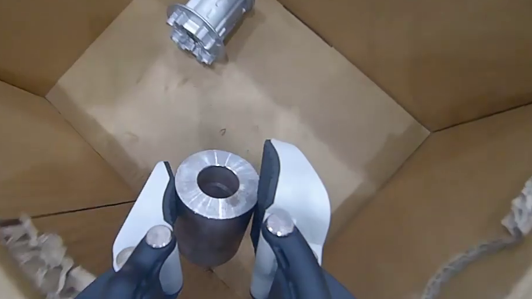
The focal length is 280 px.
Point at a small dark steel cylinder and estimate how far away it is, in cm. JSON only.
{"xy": [215, 184], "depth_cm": 12.3}
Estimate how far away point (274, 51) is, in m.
0.25
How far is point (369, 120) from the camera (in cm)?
23.8
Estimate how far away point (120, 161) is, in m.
0.25
